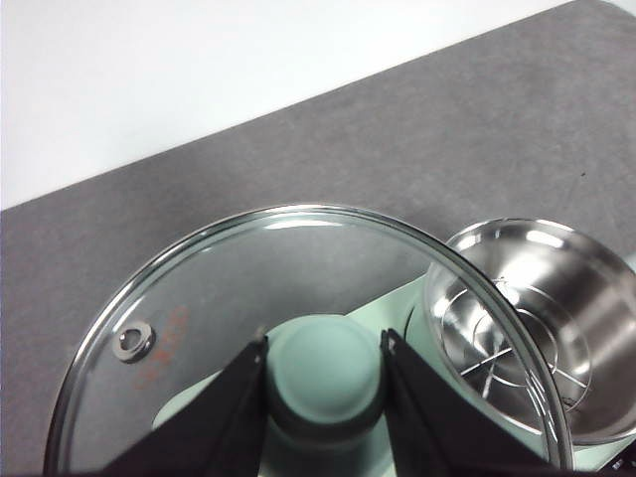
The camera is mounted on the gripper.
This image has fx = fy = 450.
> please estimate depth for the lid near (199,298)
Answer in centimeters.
Approximately 16.0 centimeters.
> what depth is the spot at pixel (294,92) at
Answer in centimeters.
Approximately 60.1 centimeters.
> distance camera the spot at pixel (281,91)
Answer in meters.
Approximately 0.588 meters.
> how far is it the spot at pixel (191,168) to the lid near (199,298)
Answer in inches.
Approximately 16.3 inches.
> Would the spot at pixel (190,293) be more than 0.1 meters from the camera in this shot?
Yes.
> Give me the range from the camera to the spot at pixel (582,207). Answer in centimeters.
Approximately 52.7 centimeters.
